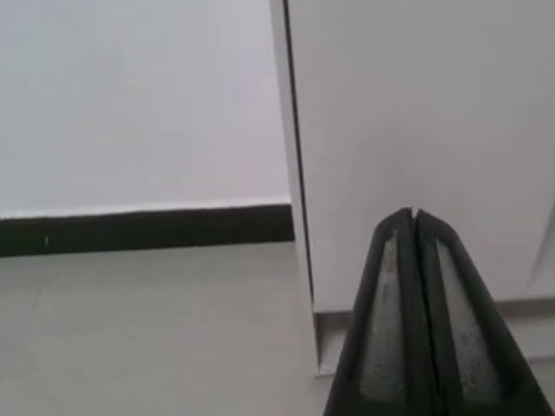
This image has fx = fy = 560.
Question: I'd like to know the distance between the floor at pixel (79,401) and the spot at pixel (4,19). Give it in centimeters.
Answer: 40.8

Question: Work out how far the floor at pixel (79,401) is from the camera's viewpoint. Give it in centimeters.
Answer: 64.9

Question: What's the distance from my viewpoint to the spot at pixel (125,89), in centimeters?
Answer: 67.2

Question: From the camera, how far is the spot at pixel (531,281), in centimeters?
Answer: 52.0

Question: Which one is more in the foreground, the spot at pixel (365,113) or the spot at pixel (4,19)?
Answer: spot at pixel (365,113)

